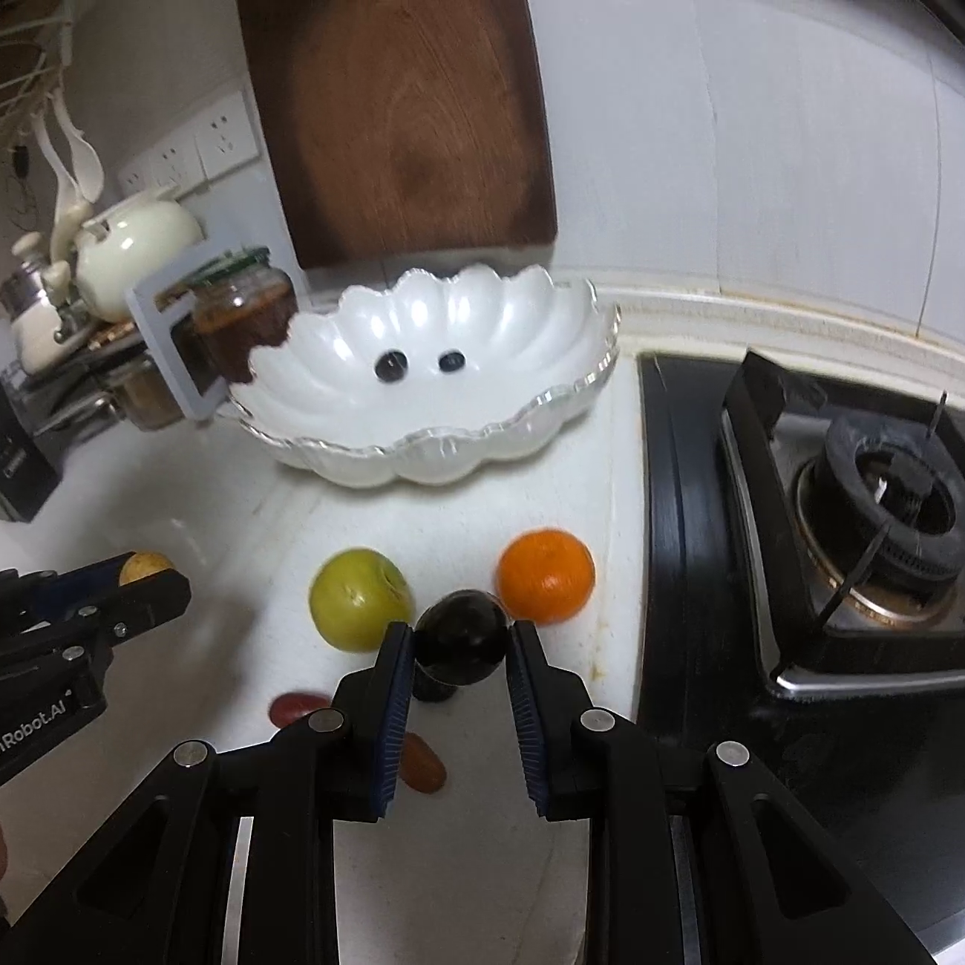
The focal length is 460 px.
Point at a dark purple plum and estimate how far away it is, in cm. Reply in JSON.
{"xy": [461, 644], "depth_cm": 11.6}
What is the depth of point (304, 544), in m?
0.273
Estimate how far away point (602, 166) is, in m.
0.297
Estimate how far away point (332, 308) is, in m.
0.472
